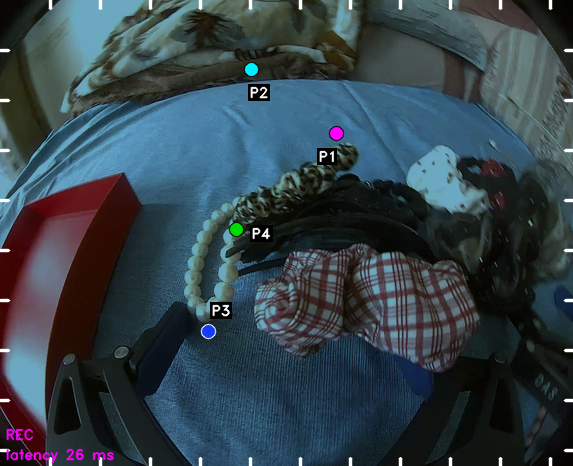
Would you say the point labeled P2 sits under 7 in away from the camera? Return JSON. {"value": false}
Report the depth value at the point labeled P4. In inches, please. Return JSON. {"value_in": 4.0}
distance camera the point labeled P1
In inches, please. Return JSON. {"value_in": 8.0}
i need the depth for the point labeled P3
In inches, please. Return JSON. {"value_in": 4.0}
